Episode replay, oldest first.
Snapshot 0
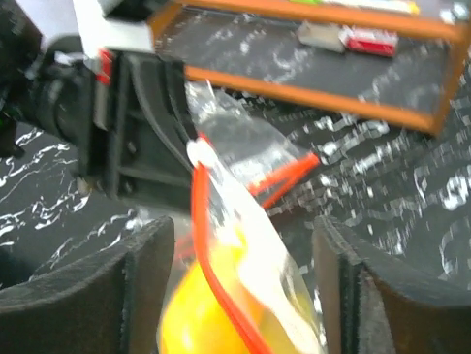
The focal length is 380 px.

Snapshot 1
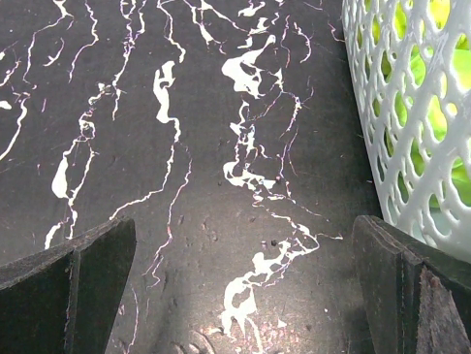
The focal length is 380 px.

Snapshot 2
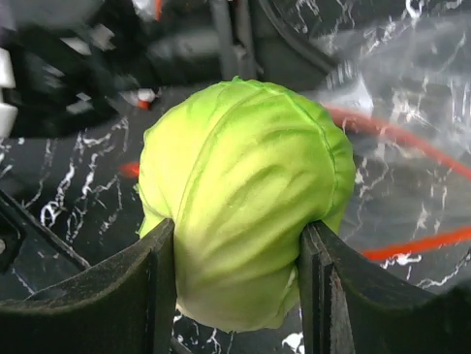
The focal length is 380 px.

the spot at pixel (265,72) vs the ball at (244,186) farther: The spot at pixel (265,72).
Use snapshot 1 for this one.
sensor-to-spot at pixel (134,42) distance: 27.7 cm.
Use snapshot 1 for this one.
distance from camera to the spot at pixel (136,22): 28.8 cm.
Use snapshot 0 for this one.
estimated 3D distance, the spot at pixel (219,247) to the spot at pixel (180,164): 6.4 cm.
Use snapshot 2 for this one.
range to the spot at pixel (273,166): 11.8 cm.
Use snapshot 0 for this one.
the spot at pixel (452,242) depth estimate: 39.7 cm.
